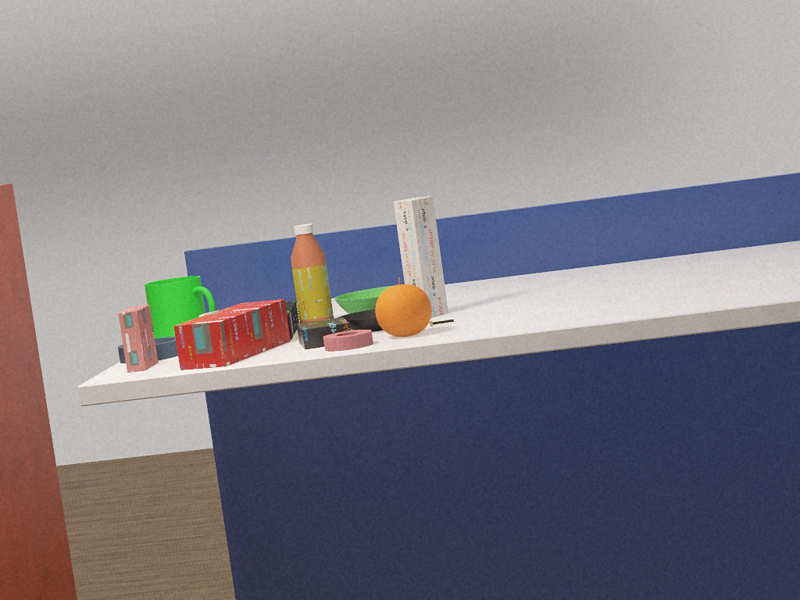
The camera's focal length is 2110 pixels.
The mug seen at (176, 302) and the bottle seen at (310, 276): distance? No need to be exact.
About 0.2 metres
From this vantage point, how far off is the box seen at (319, 330)? No need to be exact.
About 3.1 metres
Judging from the image, how far is the box seen at (319, 330) from the spot at pixel (677, 298)? No need to be exact.
About 0.5 metres
How far would I have to move to get from the spot at pixel (525, 529) to the spot at pixel (688, 461) in a straight line? No need to be exact.
About 0.3 metres
How far from the camera would you say the mug seen at (176, 302) is? No need to be exact.
About 3.3 metres
Find the depth of the spot at pixel (777, 342). No need to be exact.
About 3.7 metres
Less than 1.9 metres from the camera: is that where the bottle seen at (310, 276) is?
No
